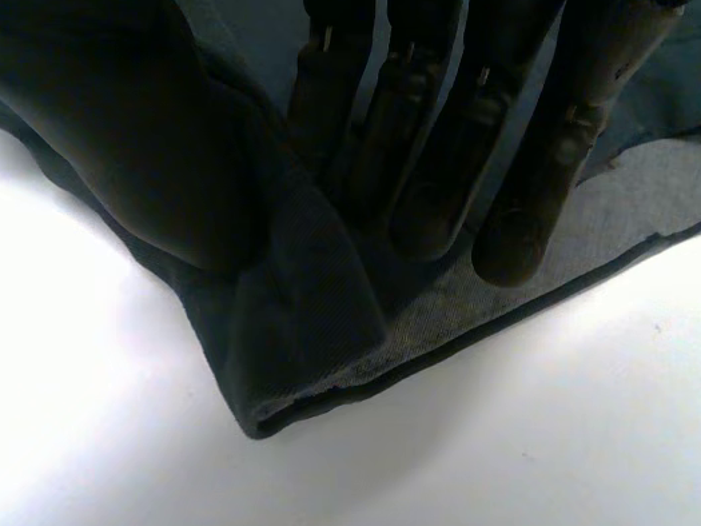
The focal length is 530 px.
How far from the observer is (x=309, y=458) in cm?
11.3

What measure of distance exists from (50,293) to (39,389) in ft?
0.08

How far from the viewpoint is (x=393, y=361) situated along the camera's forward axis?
0.13 meters

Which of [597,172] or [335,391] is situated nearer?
[335,391]

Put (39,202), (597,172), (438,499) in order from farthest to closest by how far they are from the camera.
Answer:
(597,172)
(39,202)
(438,499)

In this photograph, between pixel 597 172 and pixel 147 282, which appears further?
pixel 597 172

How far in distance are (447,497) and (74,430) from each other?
0.264ft

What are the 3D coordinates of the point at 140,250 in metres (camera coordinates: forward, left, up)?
(0.132, 0.053, 0.003)

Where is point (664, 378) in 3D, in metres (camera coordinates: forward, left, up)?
(0.149, -0.090, -0.033)

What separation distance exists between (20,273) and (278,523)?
0.275 feet

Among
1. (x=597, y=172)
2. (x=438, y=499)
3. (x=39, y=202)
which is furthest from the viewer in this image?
(x=597, y=172)

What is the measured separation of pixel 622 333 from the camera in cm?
15.6

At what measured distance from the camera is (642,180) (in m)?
0.20

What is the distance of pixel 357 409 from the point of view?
12.2 centimetres

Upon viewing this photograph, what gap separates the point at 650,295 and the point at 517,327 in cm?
5.4

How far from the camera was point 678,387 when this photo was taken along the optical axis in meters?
0.15

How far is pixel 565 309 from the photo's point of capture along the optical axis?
0.16 m

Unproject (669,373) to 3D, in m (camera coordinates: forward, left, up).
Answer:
(0.151, -0.092, -0.032)

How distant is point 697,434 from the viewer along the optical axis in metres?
0.14

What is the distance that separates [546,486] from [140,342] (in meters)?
0.10

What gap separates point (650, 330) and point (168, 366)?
5.48 inches

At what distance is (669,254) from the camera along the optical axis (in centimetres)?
18.4

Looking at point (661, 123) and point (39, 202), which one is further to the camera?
point (661, 123)
